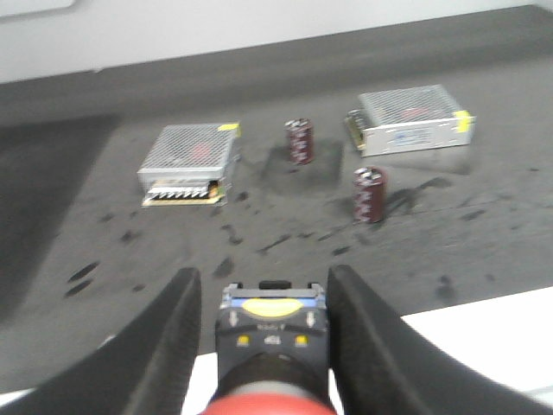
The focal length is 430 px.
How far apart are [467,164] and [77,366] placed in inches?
20.09

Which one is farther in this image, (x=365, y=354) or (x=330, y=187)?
(x=330, y=187)

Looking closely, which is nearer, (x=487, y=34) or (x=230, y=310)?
(x=230, y=310)

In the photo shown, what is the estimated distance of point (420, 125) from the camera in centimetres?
51.5

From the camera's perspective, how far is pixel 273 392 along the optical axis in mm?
70

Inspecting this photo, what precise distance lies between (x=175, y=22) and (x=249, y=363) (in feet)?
3.024

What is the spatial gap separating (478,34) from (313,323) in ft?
3.073

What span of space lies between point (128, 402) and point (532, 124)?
24.87 inches

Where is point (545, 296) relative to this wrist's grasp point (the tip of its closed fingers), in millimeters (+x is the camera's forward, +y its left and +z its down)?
(195, -207, 48)

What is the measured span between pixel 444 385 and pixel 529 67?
79.2 cm

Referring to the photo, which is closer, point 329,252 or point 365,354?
point 365,354

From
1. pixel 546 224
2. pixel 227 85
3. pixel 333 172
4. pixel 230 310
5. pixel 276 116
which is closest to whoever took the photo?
pixel 230 310

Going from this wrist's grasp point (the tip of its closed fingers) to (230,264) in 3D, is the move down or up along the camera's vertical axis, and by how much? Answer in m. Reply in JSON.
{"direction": "down", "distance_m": 0.043}

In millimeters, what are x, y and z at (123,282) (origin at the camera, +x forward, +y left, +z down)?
(406, 134, 88)

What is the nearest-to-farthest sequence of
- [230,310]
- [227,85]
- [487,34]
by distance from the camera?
[230,310] → [227,85] → [487,34]

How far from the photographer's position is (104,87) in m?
0.829

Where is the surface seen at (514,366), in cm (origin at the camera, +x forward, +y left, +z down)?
(27.5, -16.1, 11.4)

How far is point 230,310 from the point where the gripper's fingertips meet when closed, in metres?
0.030

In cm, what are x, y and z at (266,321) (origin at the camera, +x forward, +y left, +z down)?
(9.2, 0.0, 2.8)

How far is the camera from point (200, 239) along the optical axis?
1.460 ft

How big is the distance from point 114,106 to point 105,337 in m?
0.493

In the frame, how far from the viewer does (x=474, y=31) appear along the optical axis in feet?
2.846

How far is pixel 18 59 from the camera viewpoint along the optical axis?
89.2 cm

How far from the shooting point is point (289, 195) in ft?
1.603

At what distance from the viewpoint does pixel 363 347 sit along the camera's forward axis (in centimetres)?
8.0

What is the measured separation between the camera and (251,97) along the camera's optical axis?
72.4 cm

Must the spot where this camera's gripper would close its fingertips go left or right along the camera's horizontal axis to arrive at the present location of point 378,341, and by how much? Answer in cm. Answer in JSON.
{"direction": "right", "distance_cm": 2.0}
